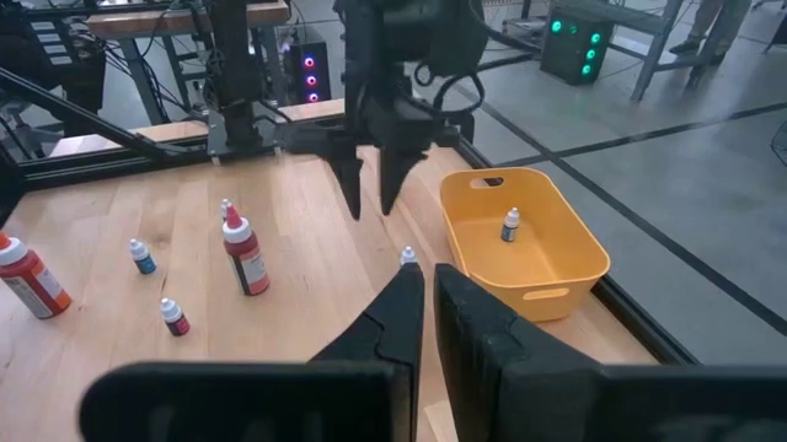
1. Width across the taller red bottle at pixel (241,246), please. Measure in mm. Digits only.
31
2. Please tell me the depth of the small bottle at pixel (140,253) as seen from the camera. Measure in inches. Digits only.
19.2
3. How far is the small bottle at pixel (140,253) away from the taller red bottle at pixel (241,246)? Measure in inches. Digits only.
6.3
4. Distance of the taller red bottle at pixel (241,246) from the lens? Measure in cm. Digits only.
42.6
